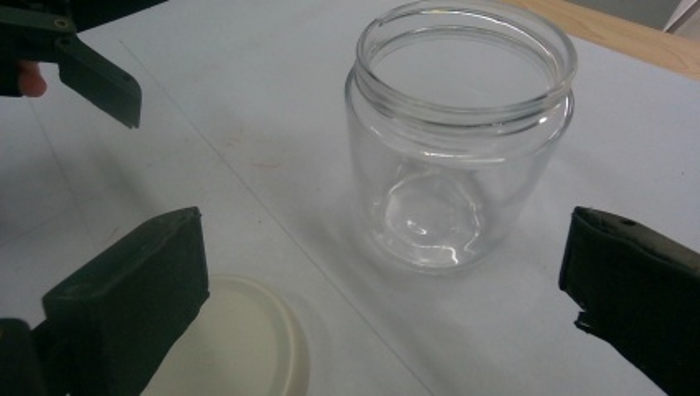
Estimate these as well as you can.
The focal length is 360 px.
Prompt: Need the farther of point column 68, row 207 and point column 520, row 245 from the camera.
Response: point column 68, row 207

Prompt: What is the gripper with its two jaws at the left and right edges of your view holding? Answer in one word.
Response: Nothing

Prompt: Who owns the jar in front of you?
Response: Can't tell from the photo.

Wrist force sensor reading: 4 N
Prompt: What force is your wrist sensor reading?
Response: 4 N

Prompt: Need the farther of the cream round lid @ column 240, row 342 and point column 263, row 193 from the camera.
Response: point column 263, row 193

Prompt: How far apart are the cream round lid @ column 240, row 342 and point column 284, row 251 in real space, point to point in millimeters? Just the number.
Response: 58

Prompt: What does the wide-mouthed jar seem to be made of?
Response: Clear glass or plastic.

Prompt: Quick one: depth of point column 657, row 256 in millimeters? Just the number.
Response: 66

